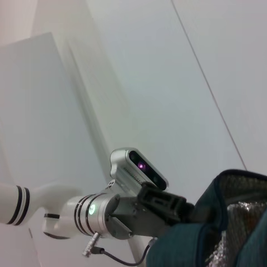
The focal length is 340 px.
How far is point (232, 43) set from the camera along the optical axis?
0.646 metres

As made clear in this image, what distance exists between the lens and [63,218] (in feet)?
1.598

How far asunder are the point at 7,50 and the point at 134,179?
4.106ft

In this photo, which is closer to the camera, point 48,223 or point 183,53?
point 48,223

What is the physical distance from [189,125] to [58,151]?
2.482 ft

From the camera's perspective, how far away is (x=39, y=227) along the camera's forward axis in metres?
1.420

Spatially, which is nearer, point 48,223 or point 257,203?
point 257,203

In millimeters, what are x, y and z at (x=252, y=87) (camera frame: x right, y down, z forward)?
(230, -88, 653)

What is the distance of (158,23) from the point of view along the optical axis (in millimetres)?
825

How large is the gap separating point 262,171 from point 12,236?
42.79 inches

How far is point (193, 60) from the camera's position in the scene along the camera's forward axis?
76.0 centimetres

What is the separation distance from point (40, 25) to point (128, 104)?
0.798 m

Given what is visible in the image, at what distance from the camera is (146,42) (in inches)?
35.45

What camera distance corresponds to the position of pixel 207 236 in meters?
0.259

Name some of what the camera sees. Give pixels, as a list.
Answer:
- bag (251, 227)

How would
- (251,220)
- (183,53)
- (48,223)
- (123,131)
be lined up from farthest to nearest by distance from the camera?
(123,131)
(183,53)
(48,223)
(251,220)

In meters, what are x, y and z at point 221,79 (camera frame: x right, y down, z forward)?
(0.185, -0.113, 0.710)

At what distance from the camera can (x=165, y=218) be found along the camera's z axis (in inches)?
13.23
